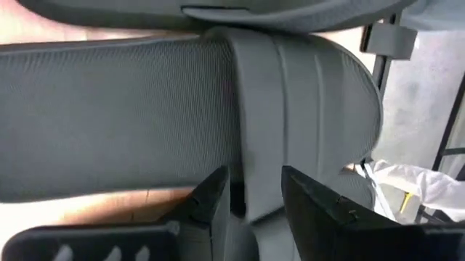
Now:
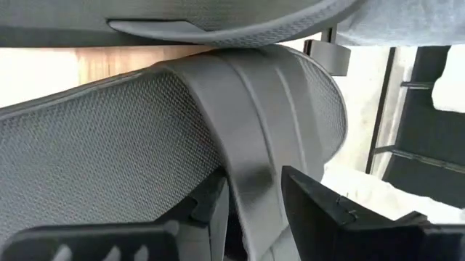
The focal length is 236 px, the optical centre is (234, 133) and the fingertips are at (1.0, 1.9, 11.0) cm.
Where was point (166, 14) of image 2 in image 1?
[230, 2]
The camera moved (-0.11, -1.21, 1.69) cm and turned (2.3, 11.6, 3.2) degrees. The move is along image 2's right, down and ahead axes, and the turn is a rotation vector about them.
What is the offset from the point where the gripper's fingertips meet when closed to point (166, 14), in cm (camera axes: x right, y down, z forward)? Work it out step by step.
Match in image 1: (230, 2)
Lens distortion: small
With the camera's turn undone = (230, 2) rotated by (-2.3, -11.6, -3.2) degrees = (175, 13)
Parallax in x = 175 - 166 = 9 px, too small to triangulate
Depth ≈ 11.9 cm
Right of the camera = (x - centre x) × depth / focal length = (166 - 234) × 11.9 / 236 = -3.4 cm
Down from the camera = (y - centre y) × depth / focal length = (14 - 133) × 11.9 / 236 = -6.0 cm
Offset = (right, down, depth) - fingertips = (-3.4, -6.0, 11.9) - (1.0, 1.9, 11.0) = (-4.4, -7.9, 0.9) cm
Between the fingers? no
